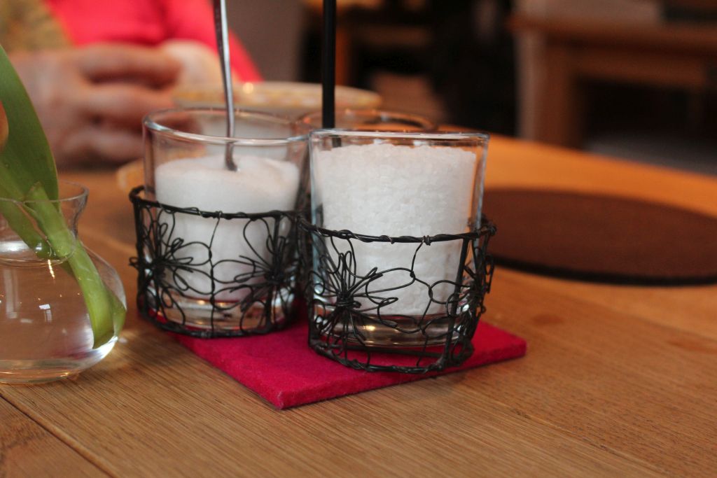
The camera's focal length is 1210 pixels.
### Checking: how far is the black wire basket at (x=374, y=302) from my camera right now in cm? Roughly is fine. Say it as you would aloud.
Forty centimetres.

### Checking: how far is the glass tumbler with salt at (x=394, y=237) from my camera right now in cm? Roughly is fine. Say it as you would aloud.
Thirty-nine centimetres.

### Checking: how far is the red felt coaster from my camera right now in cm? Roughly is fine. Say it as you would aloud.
Forty-one centimetres.

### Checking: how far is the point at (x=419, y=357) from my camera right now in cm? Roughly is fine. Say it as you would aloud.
Forty-one centimetres.

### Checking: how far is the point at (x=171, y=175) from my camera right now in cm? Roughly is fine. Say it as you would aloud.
Forty-two centimetres.

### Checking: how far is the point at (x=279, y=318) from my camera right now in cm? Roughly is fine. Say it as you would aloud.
Forty-four centimetres.

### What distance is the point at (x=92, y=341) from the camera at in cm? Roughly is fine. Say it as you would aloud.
Thirty-nine centimetres.

